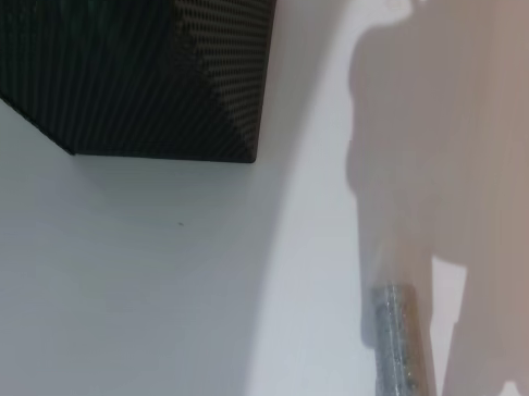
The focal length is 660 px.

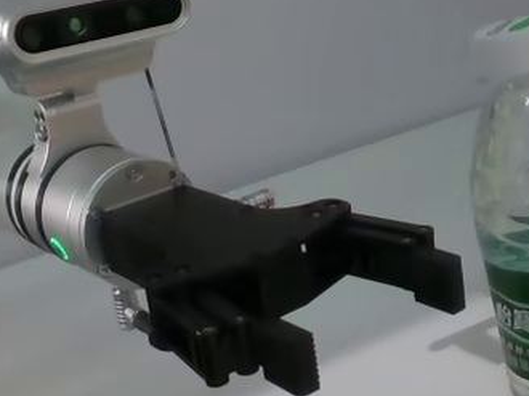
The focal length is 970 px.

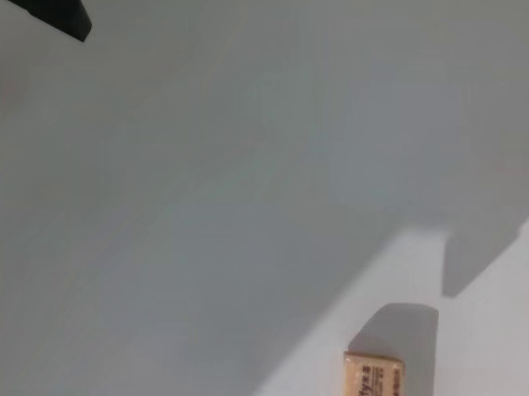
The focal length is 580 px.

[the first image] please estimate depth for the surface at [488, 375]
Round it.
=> It's roughly 19 centimeters from the lens.
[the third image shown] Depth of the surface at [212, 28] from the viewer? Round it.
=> It's 25 centimeters away.
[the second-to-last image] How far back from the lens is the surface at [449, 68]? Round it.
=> Roughly 93 centimeters.
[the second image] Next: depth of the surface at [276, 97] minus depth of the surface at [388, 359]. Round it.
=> Around 37 centimeters, I think.
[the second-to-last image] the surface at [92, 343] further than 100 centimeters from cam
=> No.
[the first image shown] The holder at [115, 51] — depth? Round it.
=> The holder at [115, 51] sits about 16 centimeters away.
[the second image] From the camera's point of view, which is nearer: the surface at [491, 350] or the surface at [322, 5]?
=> The surface at [491, 350] is nearer the lens.
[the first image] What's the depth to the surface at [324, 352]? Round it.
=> I'd estimate 20 centimeters.
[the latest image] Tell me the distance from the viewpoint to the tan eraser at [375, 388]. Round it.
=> It's about 21 centimeters away.
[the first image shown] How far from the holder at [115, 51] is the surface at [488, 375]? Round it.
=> It comes to 14 centimeters.
